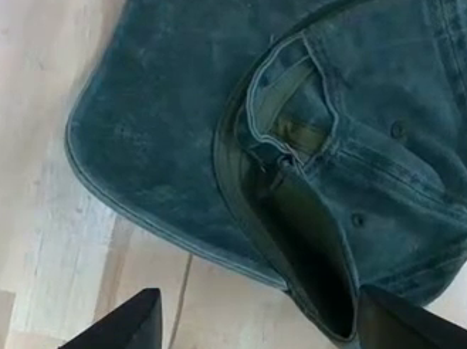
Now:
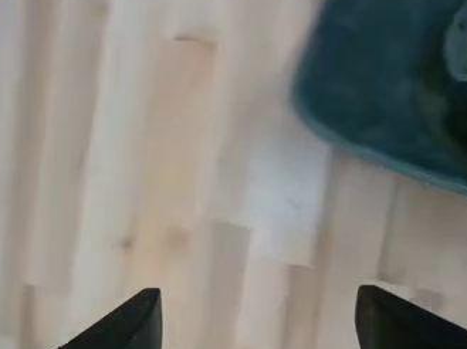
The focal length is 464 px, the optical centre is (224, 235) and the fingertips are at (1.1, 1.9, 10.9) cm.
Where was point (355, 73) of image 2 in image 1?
[147, 116]
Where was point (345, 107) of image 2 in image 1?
[129, 158]
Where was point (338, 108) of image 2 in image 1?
[120, 159]
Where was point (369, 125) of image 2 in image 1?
[156, 184]
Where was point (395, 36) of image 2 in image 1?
[193, 79]
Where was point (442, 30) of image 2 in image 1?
[244, 81]
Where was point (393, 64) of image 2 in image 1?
[190, 112]
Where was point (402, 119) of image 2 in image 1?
[195, 178]
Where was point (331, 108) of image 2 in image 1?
[112, 158]
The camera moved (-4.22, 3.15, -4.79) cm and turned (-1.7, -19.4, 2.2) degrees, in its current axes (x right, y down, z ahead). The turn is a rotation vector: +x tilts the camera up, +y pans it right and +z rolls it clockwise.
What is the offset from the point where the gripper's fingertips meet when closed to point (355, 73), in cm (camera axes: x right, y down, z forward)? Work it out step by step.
Same point in image 1: (147, 116)
Lens distortion: small
Without the rotation = (147, 116) rotated by (1.7, 19.4, -2.2) degrees = (301, 101)
Parallax in x = 301 - 355 = -54 px
Pixels from centre = 301 - 224 = 77 px
Depth = (focal length × move right - pixels from centre × move ahead) / parallax = (464 × (-4.22) - 77 × (-4.79)) / (-54) = (-1958.08 - (-368.83)) / (-54) = -1589.25 / (-54) = 29.4 cm
Right of the camera ≈ 8.4 cm
Down from the camera ≈ -10.4 cm
From the fingertips = (right, down, depth) - fingertips = (8.4, -10.4, 29.4) - (1.1, 1.9, 10.9) = (7.3, -12.3, 18.5) cm
Between the fingers? no
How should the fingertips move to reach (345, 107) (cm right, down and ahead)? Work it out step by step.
Same point in image 1: (129, 158)
Lens distortion: small
Without the rotation = (129, 158) rotated by (1.7, 19.4, -2.2) degrees = (285, 145)
Parallax in x = 285 - 345 = -60 px
Pixels from centre = 285 - 224 = 61 px
Depth = (focal length × move right - pixels from centre × move ahead) / parallax = (464 × (-4.22) - 61 × (-4.79)) / (-60) = (-1958.08 - (-292.19)) / (-60) = -1665.89 / (-60) = 27.8 cm
Right of the camera = (x - centre x) × depth / focal length = (345 - 224) × 27.8 / 464 = 7.2 cm
Down from the camera = (y - centre y) × depth / focal length = (107 - 235) × 27.8 / 464 = -7.7 cm
From the fingertips = (right, down, depth) - fingertips = (7.2, -7.7, 27.8) - (1.1, 1.9, 10.9) = (6.1, -9.6, 16.9) cm
Between the fingers? no
